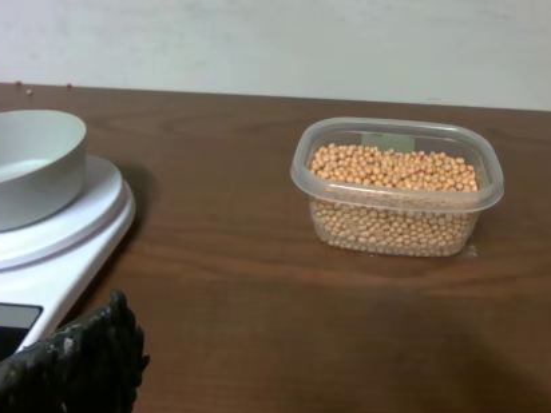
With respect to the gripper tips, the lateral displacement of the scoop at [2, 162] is 28.2 cm to the left.
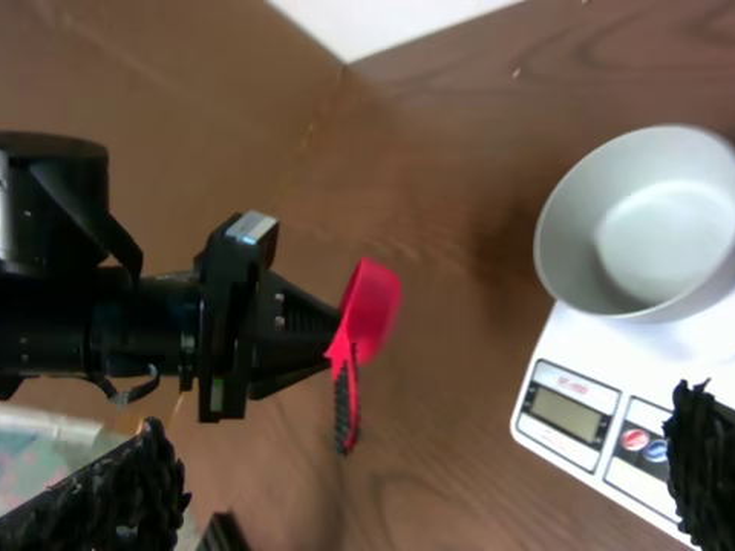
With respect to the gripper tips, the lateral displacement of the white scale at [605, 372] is 12.6 cm to the right.
